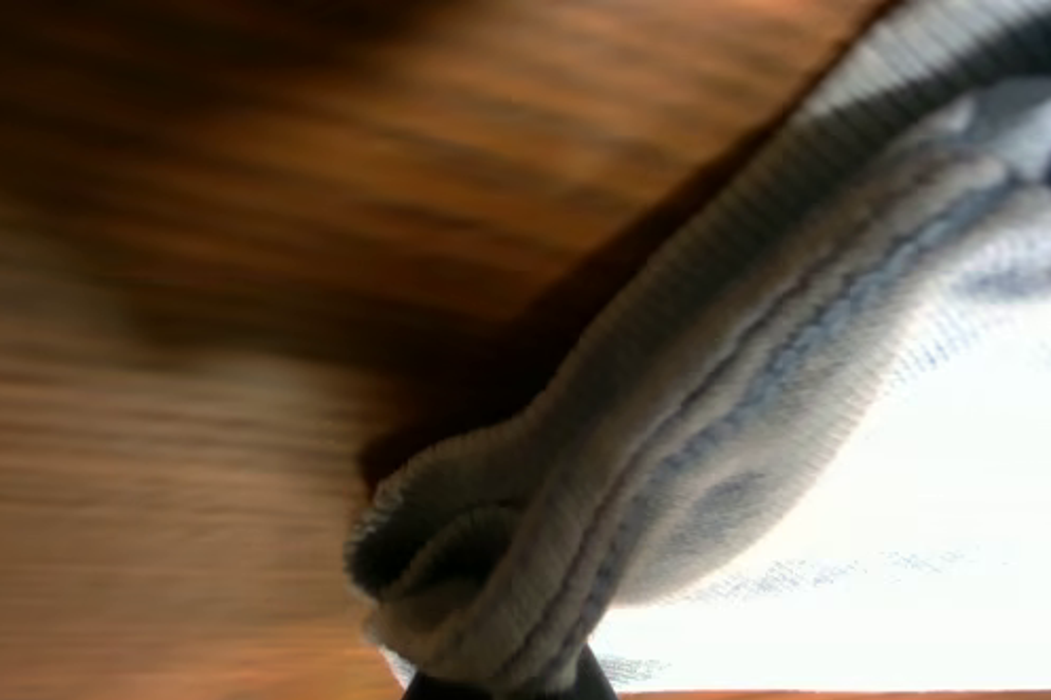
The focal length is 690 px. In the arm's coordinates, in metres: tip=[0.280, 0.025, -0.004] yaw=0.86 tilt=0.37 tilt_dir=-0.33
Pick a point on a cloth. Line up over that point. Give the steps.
Cloth: at (838, 468)
Spot straight below the gripper: (501, 579)
Offset right in the image ≈ 0.042 m
Offset up in the image ≈ 0.023 m
Image right, in the arm's axes = (cos(yaw), sin(yaw)) = (cos(0.86), sin(0.86)) = (0.652, 0.758)
Image up, in the arm's axes = (-sin(yaw), cos(yaw)) = (-0.758, 0.652)
Move = offset right × image right + offset up × image up = 0.042 × (0.652, 0.758) + 0.023 × (-0.758, 0.652) = (0.010, 0.047) m
Goal = tip + move = (0.280, 0.025) + (0.010, 0.047) = (0.290, 0.072) m
Length of the move = √(0.010² + 0.047²) = 0.048 m
Lined up before moving (within 0.02 m)? 0.048 ≥ 0.02, so no
